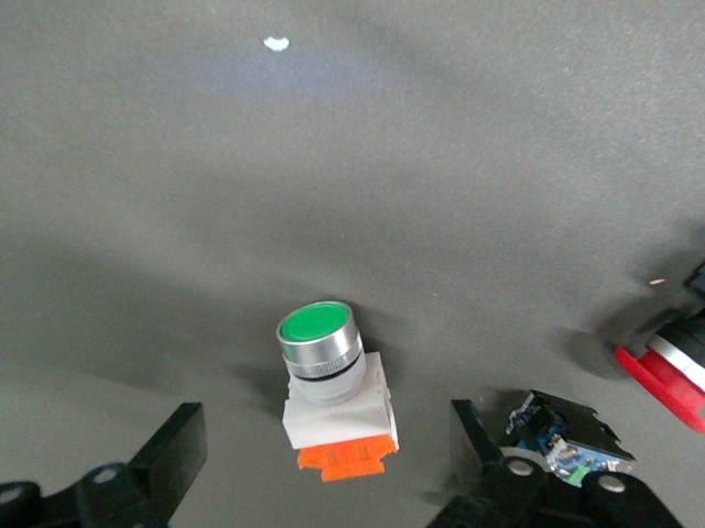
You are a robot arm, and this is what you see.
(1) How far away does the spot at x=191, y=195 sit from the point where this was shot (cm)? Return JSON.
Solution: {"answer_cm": 14.1}
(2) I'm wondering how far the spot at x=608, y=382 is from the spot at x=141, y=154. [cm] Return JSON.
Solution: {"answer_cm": 19.8}
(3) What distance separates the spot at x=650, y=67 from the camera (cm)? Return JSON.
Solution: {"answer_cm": 12.6}
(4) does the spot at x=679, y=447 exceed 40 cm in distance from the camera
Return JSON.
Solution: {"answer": false}
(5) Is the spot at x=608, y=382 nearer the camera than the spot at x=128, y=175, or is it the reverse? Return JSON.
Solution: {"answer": "spot at x=128, y=175"}
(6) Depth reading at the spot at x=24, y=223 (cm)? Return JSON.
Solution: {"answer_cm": 14.4}
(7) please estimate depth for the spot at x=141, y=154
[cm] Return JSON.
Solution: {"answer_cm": 13.4}
